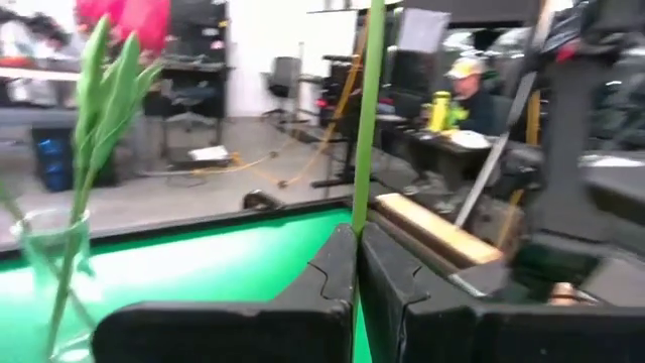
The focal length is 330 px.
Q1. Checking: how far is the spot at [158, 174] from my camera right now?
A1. 2.95 m.

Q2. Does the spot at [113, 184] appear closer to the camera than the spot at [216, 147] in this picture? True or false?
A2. True.

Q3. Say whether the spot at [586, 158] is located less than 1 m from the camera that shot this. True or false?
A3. True.

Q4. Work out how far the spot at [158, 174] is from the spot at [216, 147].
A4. 0.67 m.

